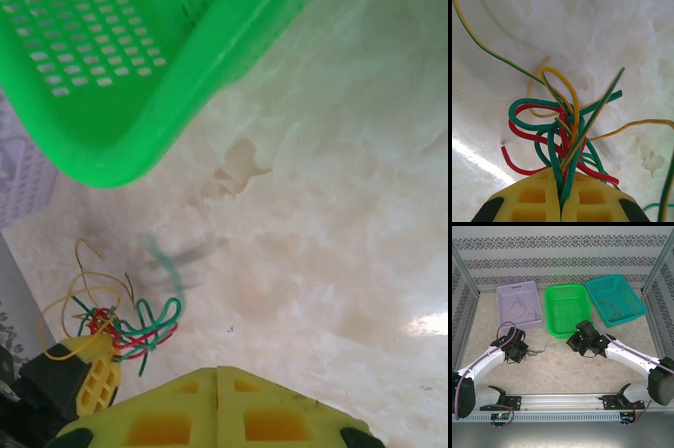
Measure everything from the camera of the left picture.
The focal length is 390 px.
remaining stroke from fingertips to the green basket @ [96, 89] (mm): 142
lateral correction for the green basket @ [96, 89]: left
